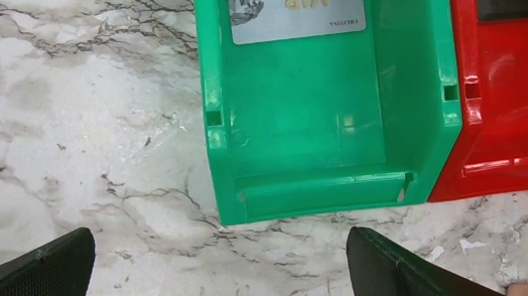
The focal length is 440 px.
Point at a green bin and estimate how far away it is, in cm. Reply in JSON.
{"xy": [331, 96], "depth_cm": 28.1}
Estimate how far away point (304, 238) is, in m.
0.283
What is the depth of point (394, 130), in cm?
26.1
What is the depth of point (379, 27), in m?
0.269
